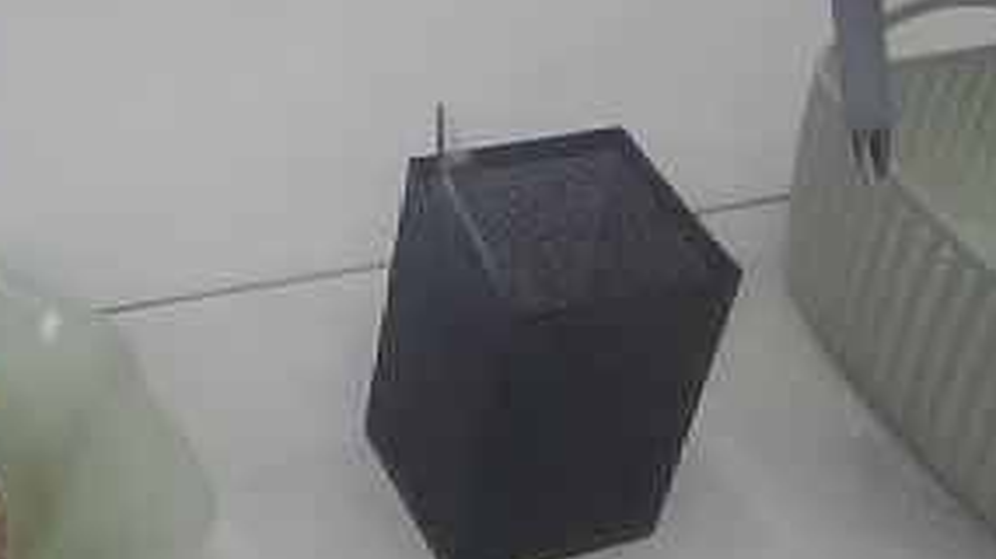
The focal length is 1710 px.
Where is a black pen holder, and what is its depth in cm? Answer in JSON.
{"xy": [557, 302], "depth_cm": 44.5}
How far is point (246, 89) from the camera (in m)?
0.690
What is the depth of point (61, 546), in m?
0.482
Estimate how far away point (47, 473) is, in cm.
49.2
